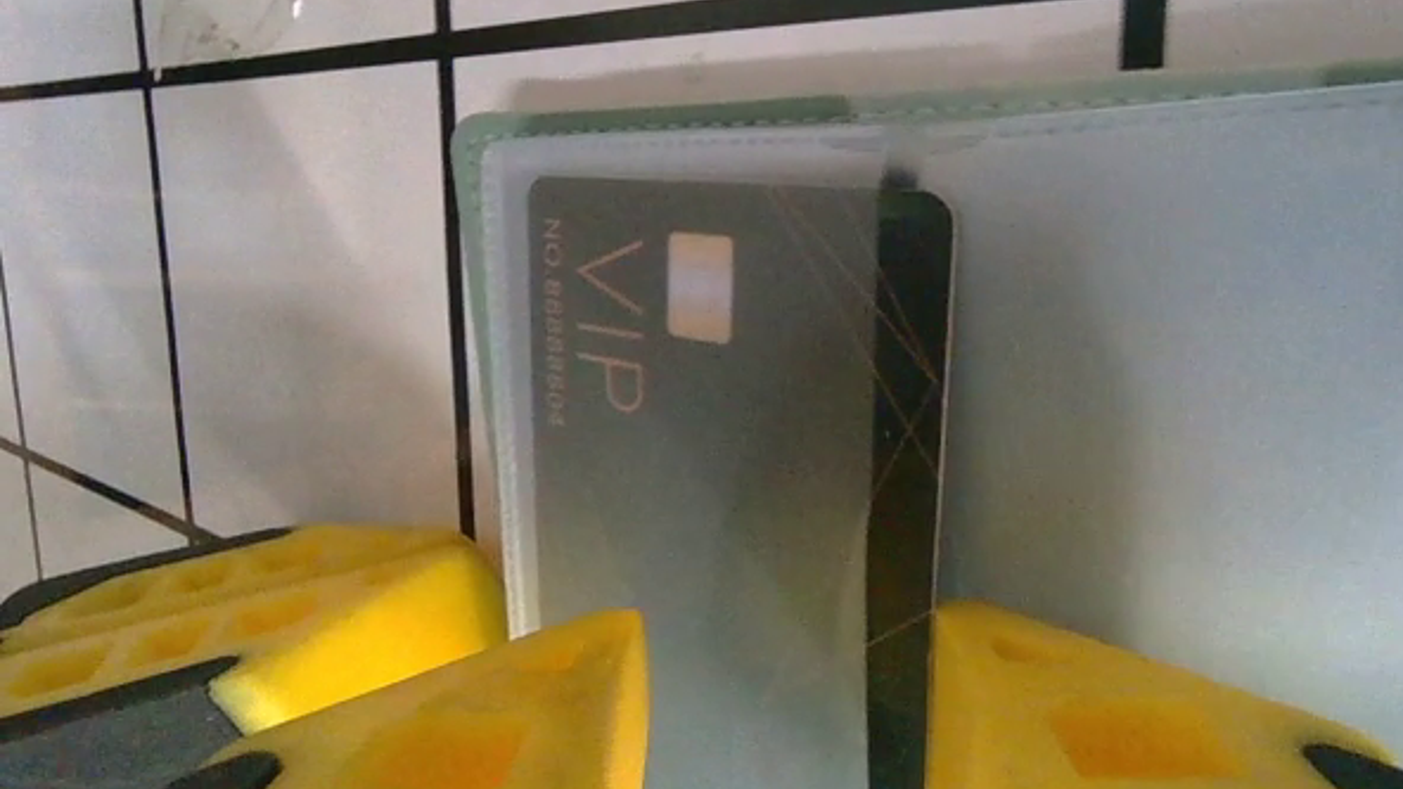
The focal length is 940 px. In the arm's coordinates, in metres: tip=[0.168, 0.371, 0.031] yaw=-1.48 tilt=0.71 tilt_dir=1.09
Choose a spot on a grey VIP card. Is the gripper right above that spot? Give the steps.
Grey VIP card: at (712, 494)
Spot straight below the gripper: (810, 637)
Offset right in the picture: about -0.012 m
Offset up in the picture: about 0.013 m
Picture right, in the arm's axes = (cos(yaw), sin(yaw)) = (cos(-1.48), sin(-1.48)) = (0.091, -0.996)
Picture up, in the arm's axes = (-sin(yaw), cos(yaw)) = (0.996, 0.091)
Move = offset right * picture right + offset up * picture up = -0.012 * (0.091, -0.996) + 0.013 * (0.996, 0.091) = (0.012, 0.013) m
Target = tip + move = (0.168, 0.371) + (0.012, 0.013) = (0.180, 0.384) m
Distance to move = sqrt(0.012^2 + 0.013^2) = 0.018 m
Lined up (within 0.02 m)? 0.018 < 0.02, so yes
